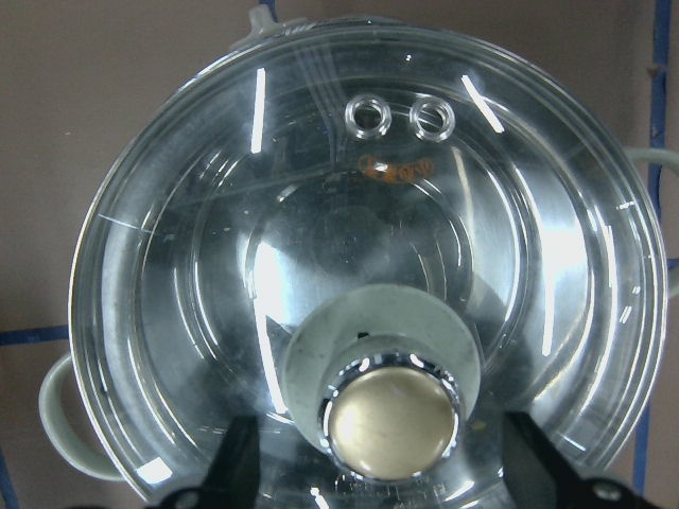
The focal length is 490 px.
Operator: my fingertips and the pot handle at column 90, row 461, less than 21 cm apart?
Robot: Yes.
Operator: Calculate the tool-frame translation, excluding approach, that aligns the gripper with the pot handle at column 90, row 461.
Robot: 12.5 cm left / 4.2 cm down.
